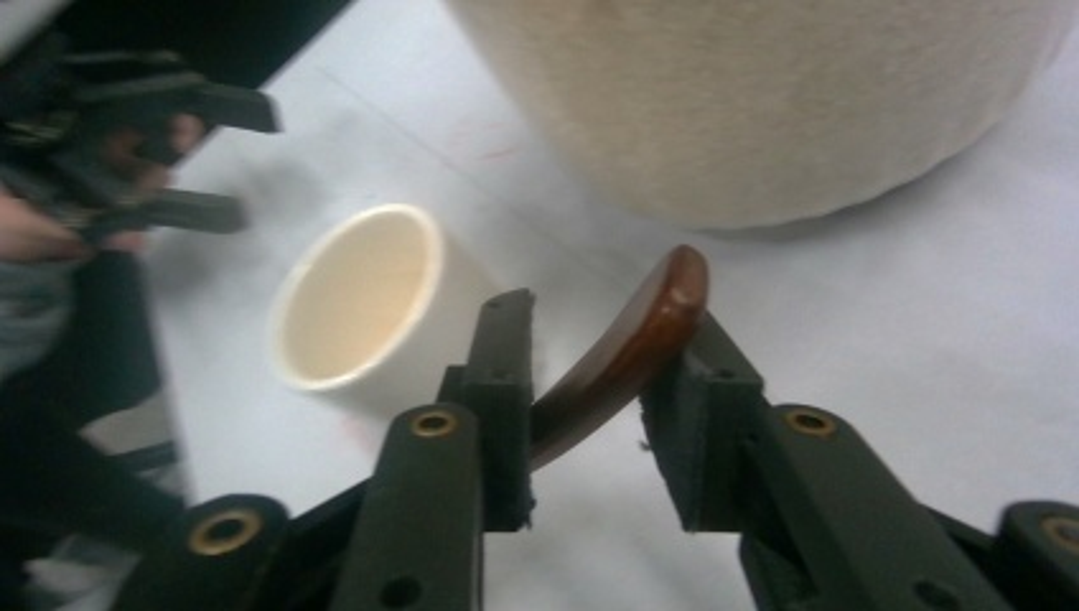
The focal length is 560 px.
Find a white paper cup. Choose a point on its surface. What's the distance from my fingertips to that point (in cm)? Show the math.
Where the fingertips would meet: pixel (582, 337), depth ≈ 11.2 cm
White paper cup: pixel (382, 294), depth ≈ 20.0 cm
Ahead = object depth - fingertip depth = 20.0 - 11.2 = 8.8 cm
Right of the fingertips ≈ -6.5 cm
Down from the fingertips ≈ -1.0 cm
Distance = √(ahead² + right² + down²) = √(8.8² + (-6.5)² + (-1.0)²) = 11.0 cm
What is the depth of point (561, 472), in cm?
18.0
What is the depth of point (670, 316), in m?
0.082
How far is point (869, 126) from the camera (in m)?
0.131
